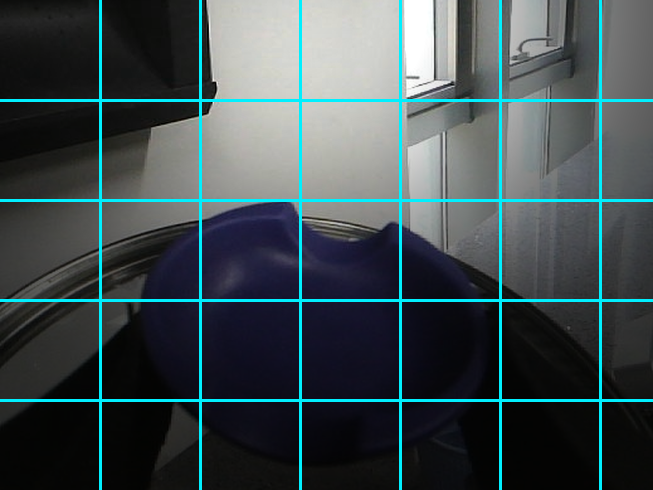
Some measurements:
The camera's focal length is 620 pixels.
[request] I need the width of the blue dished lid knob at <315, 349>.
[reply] 5.8cm wide.
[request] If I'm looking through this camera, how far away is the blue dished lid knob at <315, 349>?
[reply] I'd say 10.9cm.
